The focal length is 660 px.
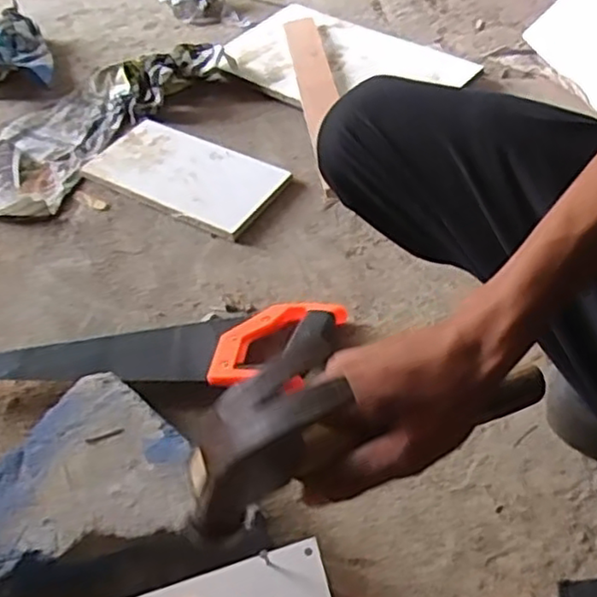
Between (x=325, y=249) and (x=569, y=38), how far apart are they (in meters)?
0.593

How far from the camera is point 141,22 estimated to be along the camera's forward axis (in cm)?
124.3

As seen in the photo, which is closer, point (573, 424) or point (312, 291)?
point (573, 424)

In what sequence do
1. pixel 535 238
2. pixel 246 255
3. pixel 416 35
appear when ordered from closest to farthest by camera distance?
pixel 535 238 < pixel 246 255 < pixel 416 35

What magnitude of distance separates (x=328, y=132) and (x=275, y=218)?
359 mm

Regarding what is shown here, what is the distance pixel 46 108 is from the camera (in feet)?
3.614

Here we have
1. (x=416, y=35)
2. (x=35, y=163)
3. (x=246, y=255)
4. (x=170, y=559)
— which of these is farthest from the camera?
(x=416, y=35)

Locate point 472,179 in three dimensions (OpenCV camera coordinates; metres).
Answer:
(0.133, -0.091, 0.482)

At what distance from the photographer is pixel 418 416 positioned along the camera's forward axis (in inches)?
12.67

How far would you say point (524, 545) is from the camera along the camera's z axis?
0.590 m

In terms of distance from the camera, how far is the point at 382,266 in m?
0.821

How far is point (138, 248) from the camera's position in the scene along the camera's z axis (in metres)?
0.892

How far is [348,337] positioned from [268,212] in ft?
0.792

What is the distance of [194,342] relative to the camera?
76.2 cm

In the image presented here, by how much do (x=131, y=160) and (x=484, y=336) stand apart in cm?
75.1

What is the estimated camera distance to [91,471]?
2.051ft

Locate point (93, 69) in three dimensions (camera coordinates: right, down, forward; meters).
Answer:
(-0.345, -0.395, 1.159)

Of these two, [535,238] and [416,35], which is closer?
[535,238]

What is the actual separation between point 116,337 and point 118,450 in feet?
0.607

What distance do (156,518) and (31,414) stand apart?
0.242 meters

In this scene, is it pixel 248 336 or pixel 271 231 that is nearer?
pixel 248 336

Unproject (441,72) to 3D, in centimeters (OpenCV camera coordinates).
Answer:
(22.4, -35.5, 98.3)

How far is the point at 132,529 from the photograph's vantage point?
0.588 meters
